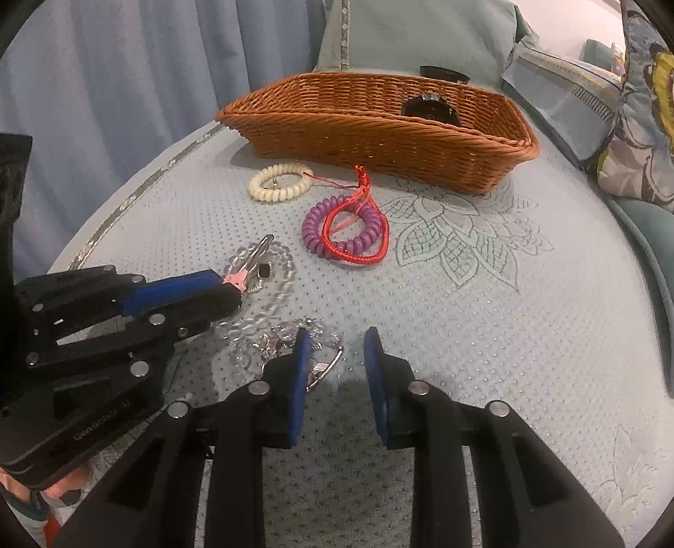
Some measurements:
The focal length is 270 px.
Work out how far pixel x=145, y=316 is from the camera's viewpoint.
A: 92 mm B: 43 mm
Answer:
A
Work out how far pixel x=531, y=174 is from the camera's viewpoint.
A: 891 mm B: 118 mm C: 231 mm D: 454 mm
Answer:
C
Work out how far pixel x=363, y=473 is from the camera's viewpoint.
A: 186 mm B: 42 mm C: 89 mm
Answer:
C
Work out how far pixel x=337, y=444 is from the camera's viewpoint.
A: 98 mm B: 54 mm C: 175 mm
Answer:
A
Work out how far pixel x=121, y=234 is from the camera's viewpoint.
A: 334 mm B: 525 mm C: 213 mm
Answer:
C
